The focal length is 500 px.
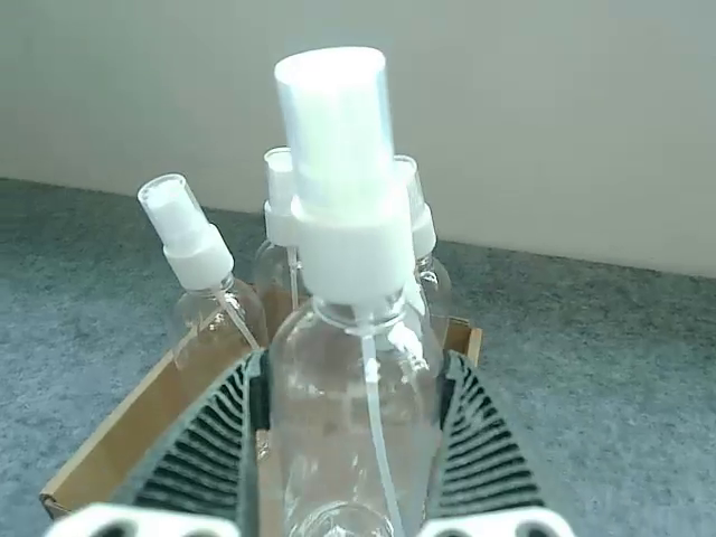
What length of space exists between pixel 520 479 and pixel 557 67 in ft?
1.096

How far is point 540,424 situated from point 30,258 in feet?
1.346

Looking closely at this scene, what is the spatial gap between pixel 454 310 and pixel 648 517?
0.551ft

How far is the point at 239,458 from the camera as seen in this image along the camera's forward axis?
92mm

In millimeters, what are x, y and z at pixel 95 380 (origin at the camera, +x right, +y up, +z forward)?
(-164, -67, 302)

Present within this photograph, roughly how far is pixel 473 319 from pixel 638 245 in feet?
0.516

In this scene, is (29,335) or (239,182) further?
(239,182)

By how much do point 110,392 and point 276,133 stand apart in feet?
0.815

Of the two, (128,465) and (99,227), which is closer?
(128,465)

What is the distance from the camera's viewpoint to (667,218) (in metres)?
0.382

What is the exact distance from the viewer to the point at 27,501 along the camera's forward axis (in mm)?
236

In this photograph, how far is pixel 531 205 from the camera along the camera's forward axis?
16.04 inches

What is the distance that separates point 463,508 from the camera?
81mm

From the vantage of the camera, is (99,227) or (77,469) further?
(99,227)

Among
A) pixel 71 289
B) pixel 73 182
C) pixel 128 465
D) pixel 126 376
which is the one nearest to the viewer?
pixel 128 465

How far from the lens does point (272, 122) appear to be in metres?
0.435

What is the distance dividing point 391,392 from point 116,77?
462 millimetres

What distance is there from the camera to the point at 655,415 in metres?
0.280

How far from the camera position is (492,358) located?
31.8cm

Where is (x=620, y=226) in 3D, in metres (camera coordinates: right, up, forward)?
(0.194, 0.033, 0.396)

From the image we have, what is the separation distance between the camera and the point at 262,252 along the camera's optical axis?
24.6 cm

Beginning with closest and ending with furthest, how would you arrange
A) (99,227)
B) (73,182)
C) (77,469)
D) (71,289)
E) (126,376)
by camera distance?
(77,469), (126,376), (71,289), (99,227), (73,182)

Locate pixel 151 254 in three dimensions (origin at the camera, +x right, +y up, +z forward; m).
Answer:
(-0.184, 0.012, 0.424)
